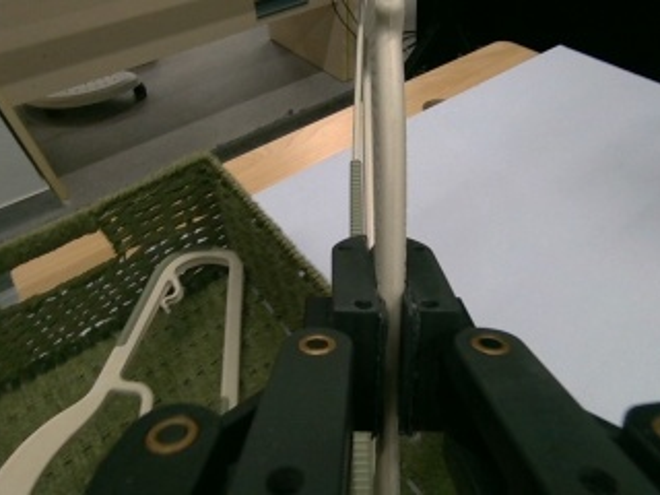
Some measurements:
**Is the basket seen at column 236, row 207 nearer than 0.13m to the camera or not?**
No.

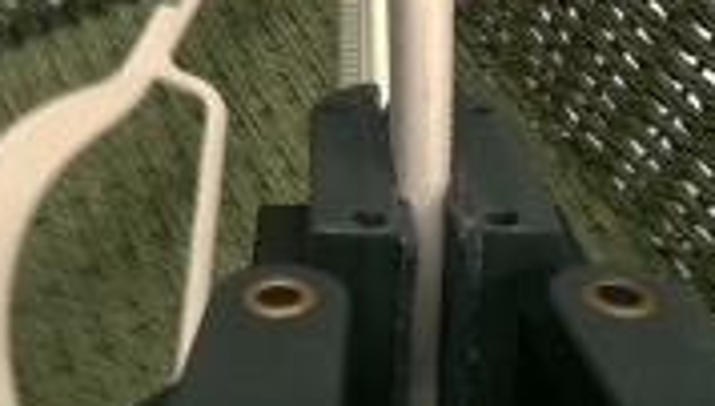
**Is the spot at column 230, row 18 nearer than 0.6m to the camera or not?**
Yes.

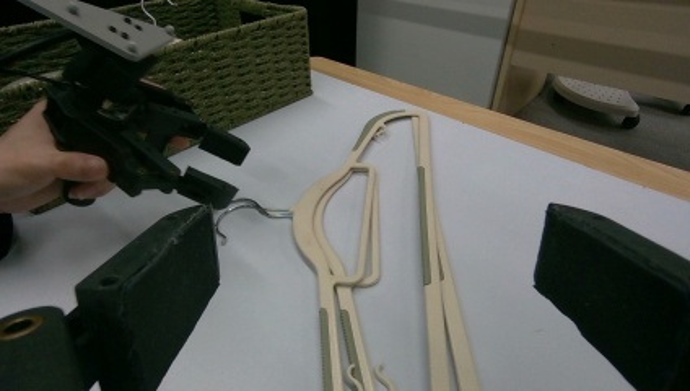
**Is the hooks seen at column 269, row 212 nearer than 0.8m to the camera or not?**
Yes.

